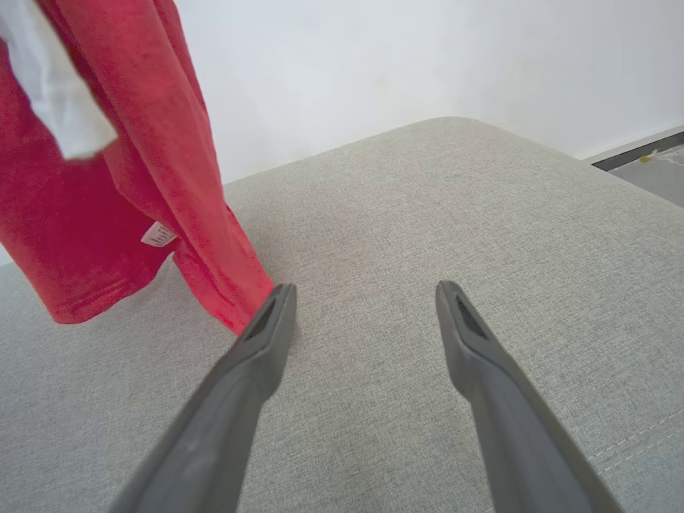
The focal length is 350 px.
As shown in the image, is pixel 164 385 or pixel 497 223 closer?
pixel 164 385

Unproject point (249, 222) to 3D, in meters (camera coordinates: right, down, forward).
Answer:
(-0.093, -0.034, 0.371)

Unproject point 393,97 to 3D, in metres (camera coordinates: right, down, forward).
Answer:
(0.103, -0.313, 0.700)

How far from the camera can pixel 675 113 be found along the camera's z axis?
821 millimetres

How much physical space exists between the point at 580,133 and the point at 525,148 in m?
0.57

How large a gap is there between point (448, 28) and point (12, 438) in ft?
2.65

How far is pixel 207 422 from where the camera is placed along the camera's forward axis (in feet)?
0.21

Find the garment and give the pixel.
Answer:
(86, 192)

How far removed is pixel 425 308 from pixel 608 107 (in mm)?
895

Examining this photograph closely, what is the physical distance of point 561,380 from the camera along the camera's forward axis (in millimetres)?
174

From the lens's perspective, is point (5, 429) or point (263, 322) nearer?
point (263, 322)

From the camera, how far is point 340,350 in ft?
0.72

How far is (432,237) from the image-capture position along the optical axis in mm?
281

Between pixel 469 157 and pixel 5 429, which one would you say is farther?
pixel 469 157

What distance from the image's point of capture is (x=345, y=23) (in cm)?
62.6

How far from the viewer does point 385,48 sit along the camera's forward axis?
0.66 metres

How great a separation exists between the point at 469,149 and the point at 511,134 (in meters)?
0.10

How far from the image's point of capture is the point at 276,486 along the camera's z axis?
0.17 m
